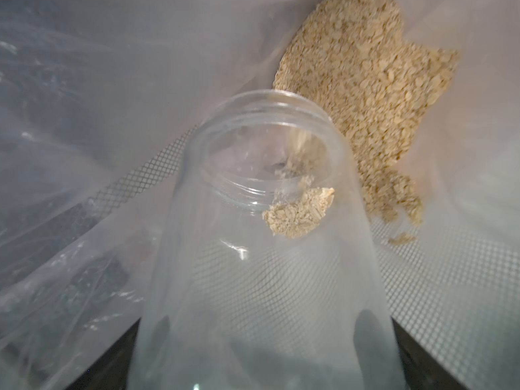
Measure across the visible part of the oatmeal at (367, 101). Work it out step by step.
Real size ≈ 14.6 cm
Edge pixels: (274, 80), (423, 114)
Apparent size = √((423 − 274)² + (114 − 80)²) = 153 px
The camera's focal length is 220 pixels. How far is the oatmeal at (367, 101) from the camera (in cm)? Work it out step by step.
Distance from the camera = focal length × real size / apparent size = 220 × 14.6 / 153 = 21.0 cm
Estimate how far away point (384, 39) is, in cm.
18.6
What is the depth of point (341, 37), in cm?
20.2
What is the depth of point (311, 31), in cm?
21.6
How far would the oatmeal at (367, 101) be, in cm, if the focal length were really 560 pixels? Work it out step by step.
Distance from the camera = focal length × real size / apparent size = 560 × 14.6 / 153 = 53.4 cm
